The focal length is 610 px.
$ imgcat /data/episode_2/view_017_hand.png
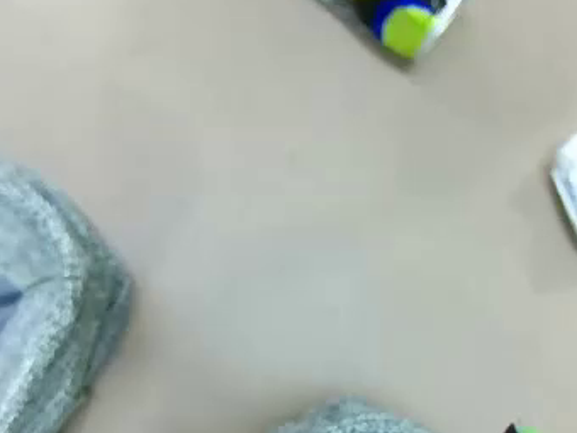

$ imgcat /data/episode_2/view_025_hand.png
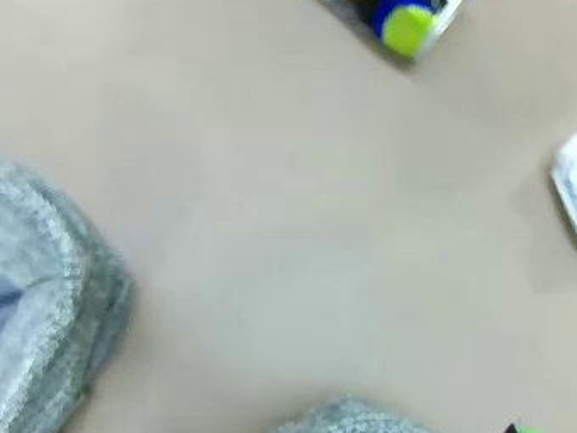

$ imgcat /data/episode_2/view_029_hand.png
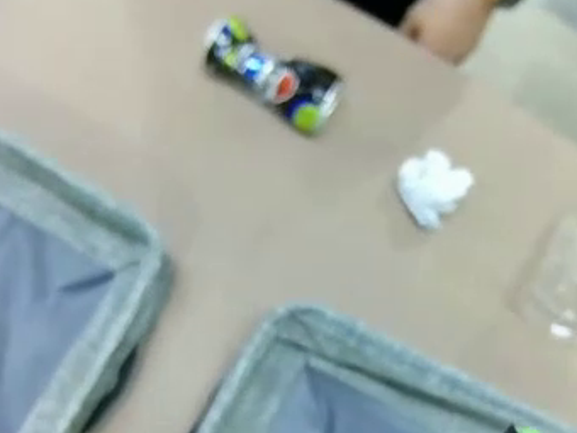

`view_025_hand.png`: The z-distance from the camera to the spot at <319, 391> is 24.3 centimetres.
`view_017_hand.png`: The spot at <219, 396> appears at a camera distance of 23.8 centimetres.
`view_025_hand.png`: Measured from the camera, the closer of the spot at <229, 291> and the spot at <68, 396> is the spot at <68, 396>.
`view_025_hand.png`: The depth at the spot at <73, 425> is 22.9 centimetres.
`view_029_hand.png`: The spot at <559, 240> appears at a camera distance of 51.4 centimetres.
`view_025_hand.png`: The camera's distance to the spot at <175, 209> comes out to 25.5 centimetres.
